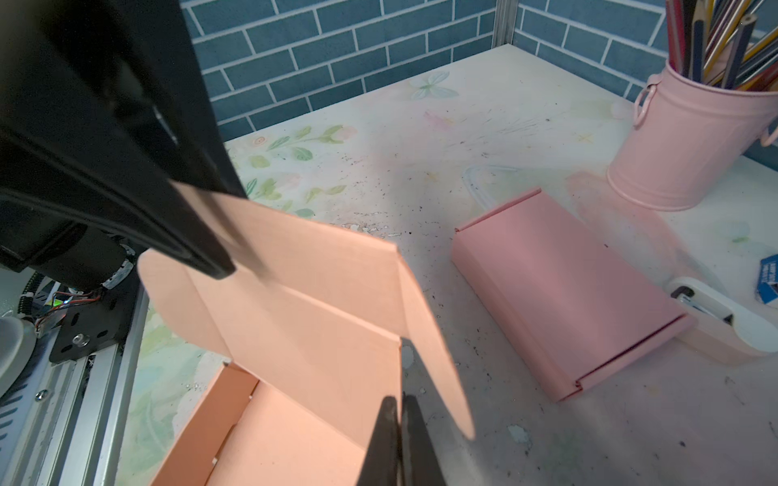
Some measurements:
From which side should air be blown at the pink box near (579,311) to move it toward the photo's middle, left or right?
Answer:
right
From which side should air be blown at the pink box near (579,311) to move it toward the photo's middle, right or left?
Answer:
right
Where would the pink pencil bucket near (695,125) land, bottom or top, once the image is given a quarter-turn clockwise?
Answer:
bottom
